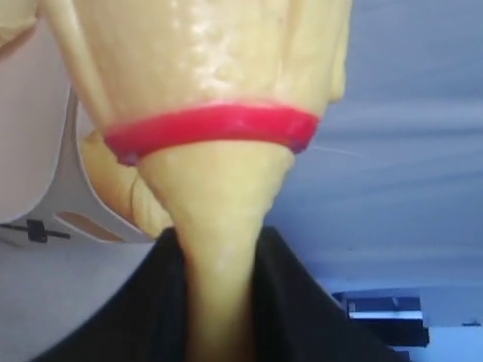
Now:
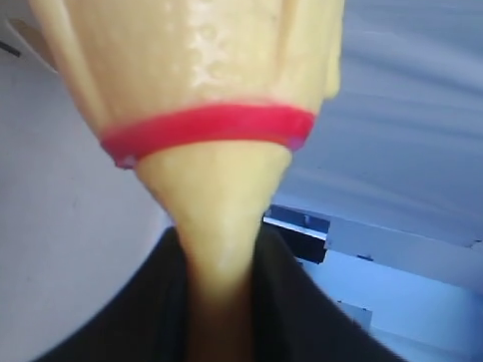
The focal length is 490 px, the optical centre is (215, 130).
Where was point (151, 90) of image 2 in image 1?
moved
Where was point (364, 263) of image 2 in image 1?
[472, 331]
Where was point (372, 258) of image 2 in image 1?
[479, 323]
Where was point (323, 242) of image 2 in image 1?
[421, 321]
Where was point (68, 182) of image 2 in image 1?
hidden
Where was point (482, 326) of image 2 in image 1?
out of view
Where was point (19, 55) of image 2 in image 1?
[69, 237]
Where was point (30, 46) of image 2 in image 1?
[76, 227]
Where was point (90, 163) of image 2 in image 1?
hidden
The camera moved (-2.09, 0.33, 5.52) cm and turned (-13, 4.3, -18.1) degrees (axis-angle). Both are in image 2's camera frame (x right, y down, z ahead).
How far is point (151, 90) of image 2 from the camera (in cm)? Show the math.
Match in image 1: it moved, so can't triangulate
Estimated depth: about 8.7 cm
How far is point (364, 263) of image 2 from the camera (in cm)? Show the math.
Match in image 1: (472, 331)
Lens distortion: small
Without the rotation = (472, 331) rotated by (13, -4.3, 18.1) degrees = (360, 264)
Disparity in x = 360 - 364 = -4 px, too small to triangulate
Estimated depth: about 411.5 cm
